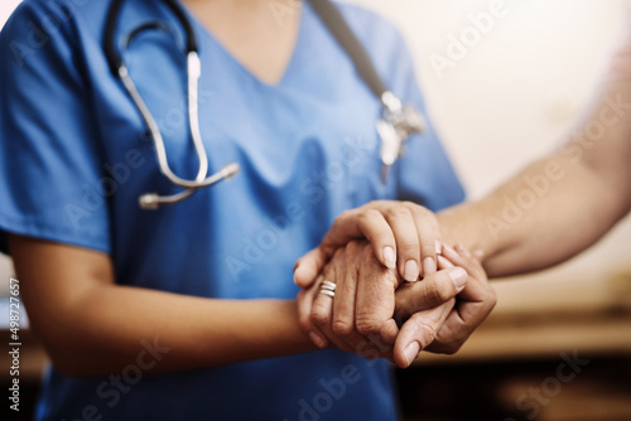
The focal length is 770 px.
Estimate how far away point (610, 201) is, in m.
0.628
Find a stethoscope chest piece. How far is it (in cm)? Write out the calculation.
Pixel: (396, 130)
Edge pixels: (384, 182), (400, 101)
Apparent size = √((400 - 384)² + (182 - 101)²) = 83 px
Real size ≈ 6.5 cm
Depth = focal length × real size / apparent size = 770 × 6.5 / 83 = 60.3 cm
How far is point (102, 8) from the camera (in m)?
0.560
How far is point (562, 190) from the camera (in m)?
0.607
